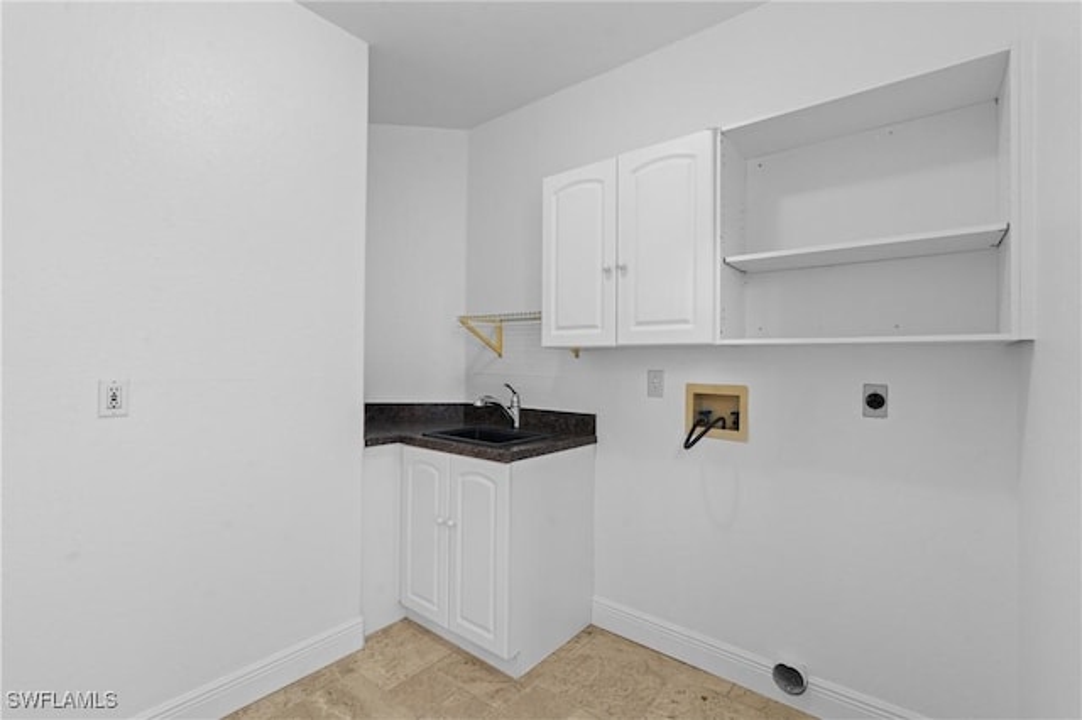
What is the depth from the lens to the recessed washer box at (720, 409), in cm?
206.2
